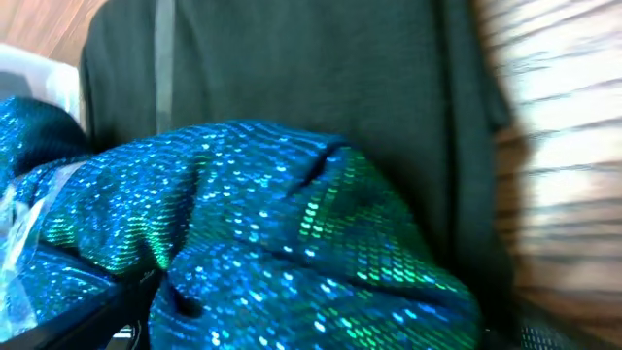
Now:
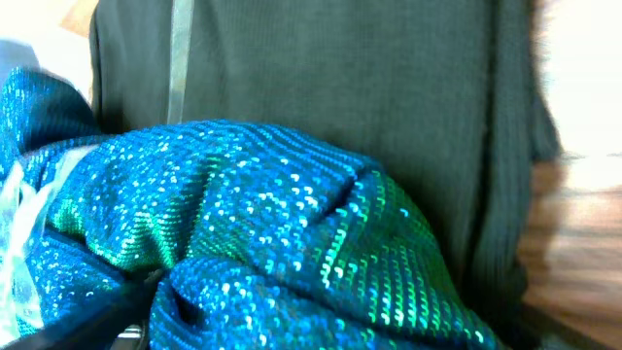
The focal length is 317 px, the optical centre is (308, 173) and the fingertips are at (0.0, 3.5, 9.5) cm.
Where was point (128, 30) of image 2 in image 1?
[115, 60]
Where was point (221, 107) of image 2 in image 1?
[206, 120]
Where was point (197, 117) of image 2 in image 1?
[184, 126]
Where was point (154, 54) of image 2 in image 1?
[140, 80]
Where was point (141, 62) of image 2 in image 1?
[129, 89]
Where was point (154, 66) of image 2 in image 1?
[141, 91]
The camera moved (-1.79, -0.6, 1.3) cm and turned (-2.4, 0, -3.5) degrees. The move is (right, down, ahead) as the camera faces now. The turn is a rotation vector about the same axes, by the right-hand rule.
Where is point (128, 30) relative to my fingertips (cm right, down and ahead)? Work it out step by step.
Match in image 1: (115, 60)
Lens distortion: small
Without the rotation = (115, 60) rotated by (2.4, 0, 3.5) degrees = (120, 33)
Shift in x = 120 - 128 = -8 px, too small to triangulate
Depth ≈ 24.6 cm
Right of the camera ≈ -14.1 cm
Down from the camera ≈ -11.3 cm
From the fingertips = (right, down, depth) - fingertips = (-14.1, -11.3, 24.6) - (0.0, 3.5, 9.5) = (-14.1, -14.8, 15.1) cm
Is that point where the fingertips would close? no
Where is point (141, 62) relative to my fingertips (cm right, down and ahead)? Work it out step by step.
Match in image 1: (129, 89)
Lens distortion: small
Without the rotation = (129, 89) rotated by (2.4, 0, 3.5) degrees = (133, 64)
Shift in x = 133 - 141 = -8 px, too small to triangulate
Depth ≈ 23.4 cm
Right of the camera ≈ -12.5 cm
Down from the camera ≈ -8.3 cm
From the fingertips = (right, down, depth) - fingertips = (-12.5, -8.3, 23.4) - (0.0, 3.5, 9.5) = (-12.5, -11.8, 13.9) cm
Is that point where the fingertips would close? no
